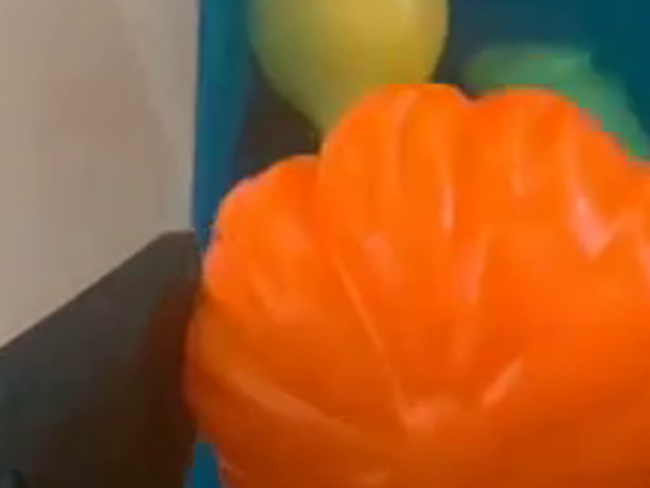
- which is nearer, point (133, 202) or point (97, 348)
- point (97, 348)
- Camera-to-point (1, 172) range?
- 0.221 meters
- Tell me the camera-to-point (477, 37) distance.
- 0.239 meters
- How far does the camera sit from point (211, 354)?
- 0.084 meters
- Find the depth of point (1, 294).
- 0.216 meters
